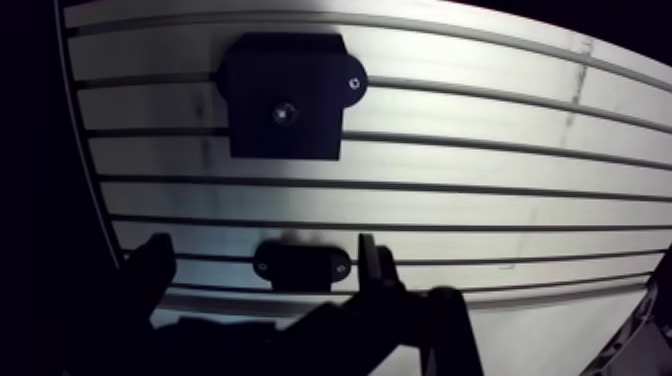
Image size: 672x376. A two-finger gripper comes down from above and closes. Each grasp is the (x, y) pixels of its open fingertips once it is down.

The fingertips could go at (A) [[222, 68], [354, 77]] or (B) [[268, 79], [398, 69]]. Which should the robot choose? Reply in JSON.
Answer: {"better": "A", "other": "finger_hits_object"}

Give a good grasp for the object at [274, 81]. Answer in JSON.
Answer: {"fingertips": [[223, 95], [352, 97]]}

